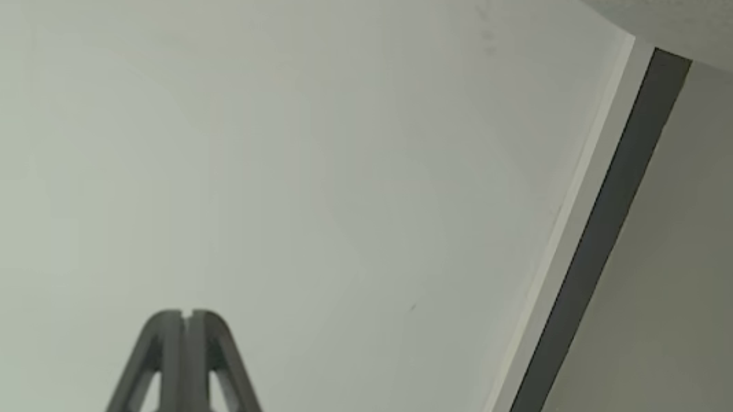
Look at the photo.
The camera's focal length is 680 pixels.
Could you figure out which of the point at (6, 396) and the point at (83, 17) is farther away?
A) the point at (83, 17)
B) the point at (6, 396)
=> B
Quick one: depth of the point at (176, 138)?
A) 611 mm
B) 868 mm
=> A
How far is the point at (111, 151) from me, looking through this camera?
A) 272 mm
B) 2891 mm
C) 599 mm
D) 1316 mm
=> C
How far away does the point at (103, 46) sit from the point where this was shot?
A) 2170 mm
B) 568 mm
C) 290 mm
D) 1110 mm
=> B
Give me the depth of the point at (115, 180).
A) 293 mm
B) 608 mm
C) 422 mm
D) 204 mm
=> B
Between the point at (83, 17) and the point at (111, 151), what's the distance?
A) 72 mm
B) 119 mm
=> B
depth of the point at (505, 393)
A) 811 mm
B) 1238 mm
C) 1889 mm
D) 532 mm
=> A
